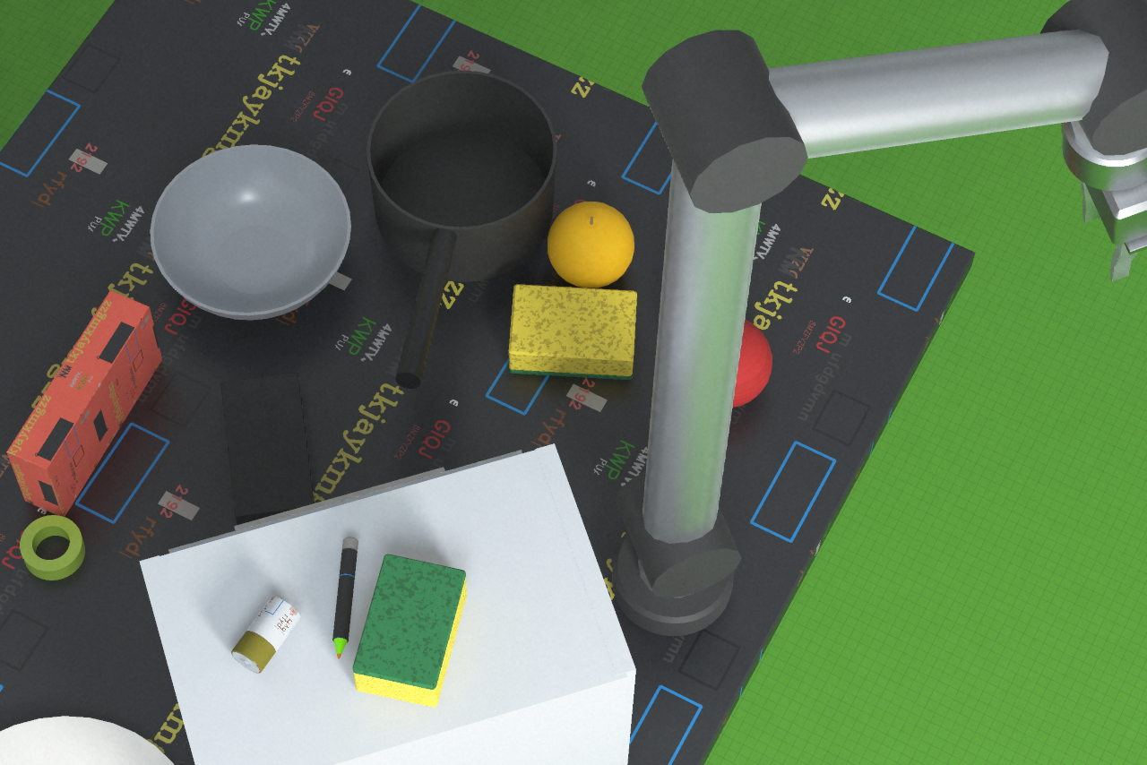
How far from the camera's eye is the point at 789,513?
2.358 m

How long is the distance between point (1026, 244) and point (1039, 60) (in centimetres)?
187.6

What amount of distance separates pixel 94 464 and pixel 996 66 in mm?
970

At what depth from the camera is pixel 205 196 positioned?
2.473 metres

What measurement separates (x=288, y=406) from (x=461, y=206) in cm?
26.6

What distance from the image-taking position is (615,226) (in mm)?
2415

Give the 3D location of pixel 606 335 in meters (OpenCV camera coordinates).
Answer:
(0.029, -0.042, 2.396)

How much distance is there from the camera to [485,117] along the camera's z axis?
2515mm

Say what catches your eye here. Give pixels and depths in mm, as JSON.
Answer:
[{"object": "bowl", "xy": [251, 231], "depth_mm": 2482}, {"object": "marker", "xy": [345, 594], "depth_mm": 1953}]

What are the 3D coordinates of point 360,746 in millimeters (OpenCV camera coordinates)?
(-150, 257, 1910)

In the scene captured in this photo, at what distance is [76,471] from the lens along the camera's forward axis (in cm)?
233.0

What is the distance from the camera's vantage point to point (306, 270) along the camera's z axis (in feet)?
8.074

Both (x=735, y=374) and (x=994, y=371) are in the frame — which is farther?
(x=994, y=371)

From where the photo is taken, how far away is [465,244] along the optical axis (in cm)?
240.4

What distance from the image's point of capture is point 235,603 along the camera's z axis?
196.1 cm

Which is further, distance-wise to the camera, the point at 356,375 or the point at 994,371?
the point at 994,371

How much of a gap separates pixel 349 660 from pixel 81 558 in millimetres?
463

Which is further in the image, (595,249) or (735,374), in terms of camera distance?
(595,249)
